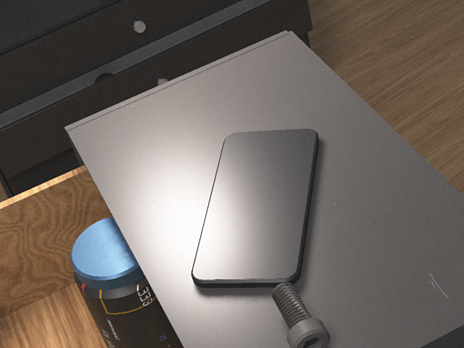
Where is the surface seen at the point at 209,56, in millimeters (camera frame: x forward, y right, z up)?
(2231, -54, 281)

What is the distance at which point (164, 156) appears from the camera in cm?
75.3

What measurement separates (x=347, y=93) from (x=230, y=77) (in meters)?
0.109

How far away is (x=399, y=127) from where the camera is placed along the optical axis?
104.40 inches

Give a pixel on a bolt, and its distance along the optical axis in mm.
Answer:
[299,320], 578 mm

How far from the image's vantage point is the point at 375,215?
0.657 meters

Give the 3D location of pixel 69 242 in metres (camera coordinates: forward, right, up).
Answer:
(0.857, -0.149, -0.063)

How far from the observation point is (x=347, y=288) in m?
0.614

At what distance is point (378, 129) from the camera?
72.4cm

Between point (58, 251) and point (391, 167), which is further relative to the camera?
point (58, 251)

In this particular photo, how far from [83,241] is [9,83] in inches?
56.11

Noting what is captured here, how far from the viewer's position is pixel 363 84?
282.9 centimetres

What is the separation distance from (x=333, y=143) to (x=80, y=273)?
21.7 cm

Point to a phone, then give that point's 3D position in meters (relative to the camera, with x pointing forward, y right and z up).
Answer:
(257, 210), at (0.673, 0.019, -0.026)

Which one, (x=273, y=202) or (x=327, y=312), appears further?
(x=273, y=202)

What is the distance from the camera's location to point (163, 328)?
738mm

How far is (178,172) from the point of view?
0.735 metres

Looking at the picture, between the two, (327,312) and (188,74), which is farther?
(188,74)

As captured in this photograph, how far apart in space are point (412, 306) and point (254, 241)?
121mm
